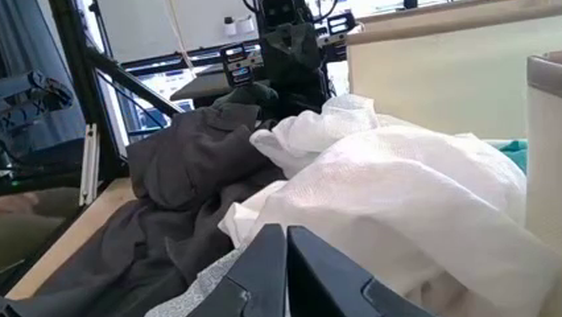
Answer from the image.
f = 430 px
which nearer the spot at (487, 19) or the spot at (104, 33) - The spot at (487, 19)
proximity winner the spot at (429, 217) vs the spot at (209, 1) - The spot at (429, 217)
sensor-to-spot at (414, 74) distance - 41.4 cm
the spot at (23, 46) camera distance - 252.9 cm
